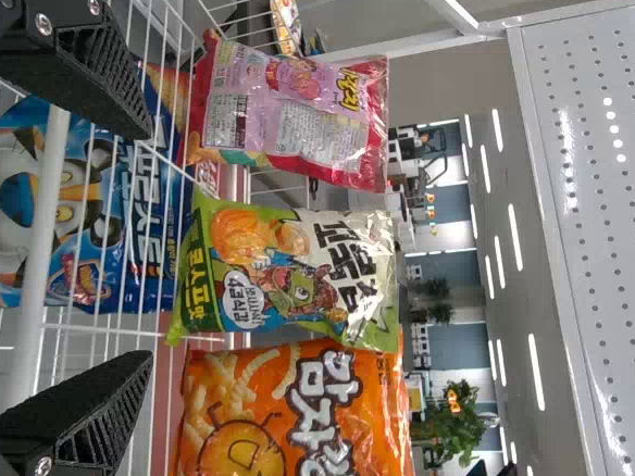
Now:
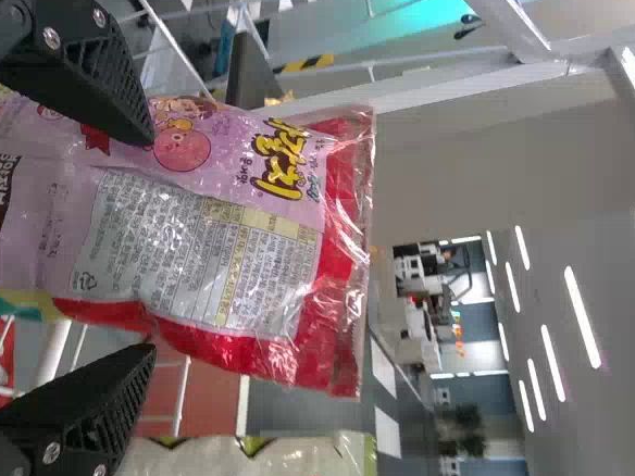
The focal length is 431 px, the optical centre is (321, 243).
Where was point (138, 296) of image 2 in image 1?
[302, 153]
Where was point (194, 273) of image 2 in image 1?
[320, 144]
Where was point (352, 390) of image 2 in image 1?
[383, 190]
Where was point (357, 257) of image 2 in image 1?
[382, 136]
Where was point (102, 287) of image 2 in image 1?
[288, 150]
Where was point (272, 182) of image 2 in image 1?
[347, 102]
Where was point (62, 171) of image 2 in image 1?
[264, 101]
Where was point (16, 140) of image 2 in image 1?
[243, 87]
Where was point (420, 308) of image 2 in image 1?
[397, 190]
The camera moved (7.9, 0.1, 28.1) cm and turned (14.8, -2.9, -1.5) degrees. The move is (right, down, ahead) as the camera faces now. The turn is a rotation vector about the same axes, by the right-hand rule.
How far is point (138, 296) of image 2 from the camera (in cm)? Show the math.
Match in image 1: (302, 153)
Lens distortion: small
With the camera's turn undone = (302, 153) rotated by (-14.8, 2.9, 1.5) degrees = (325, 265)
Parallax in x = 325 - 138 = 187 px
Pixels from centre = 325 - 321 = 4 px
Depth = (focal length · move right - pixels from centre · move ahead) / parallax = (431 · 7.9 - 4 · 28.1) / 187 = (3404.9 - 112.4) / 187 = 3292.5 / 187 = 17.6 cm
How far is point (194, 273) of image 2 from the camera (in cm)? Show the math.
Match in image 1: (320, 144)
Lens distortion: small
With the camera's turn undone = (320, 144) rotated by (-14.8, 2.9, 1.5) degrees = (343, 257)
Parallax in x = 343 - 194 = 149 px
Pixels from centre = 343 - 321 = 22 px
Depth = (focal length · move right - pixels from centre · move ahead) / parallax = (431 · 7.9 - 22 · 28.1) / 149 = (3404.9 - 618.2) / 149 = 2786.7 / 149 = 18.7 cm
